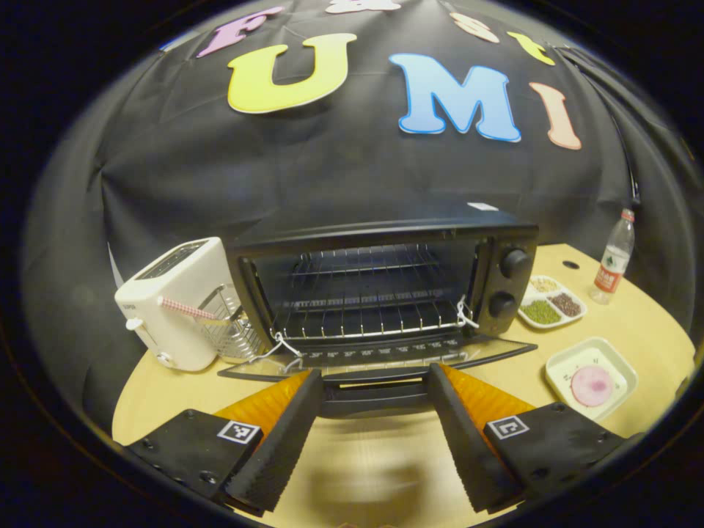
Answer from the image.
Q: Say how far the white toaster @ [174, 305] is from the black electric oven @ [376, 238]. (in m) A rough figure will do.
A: approx 0.27 m
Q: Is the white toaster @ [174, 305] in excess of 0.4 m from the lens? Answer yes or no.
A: No.
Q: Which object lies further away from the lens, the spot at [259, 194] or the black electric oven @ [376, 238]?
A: The spot at [259, 194] is deeper.
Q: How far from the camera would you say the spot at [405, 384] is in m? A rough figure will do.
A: Estimated at 0.14 m.
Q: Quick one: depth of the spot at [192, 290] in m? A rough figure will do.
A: Roughly 0.29 m from the viewpoint.
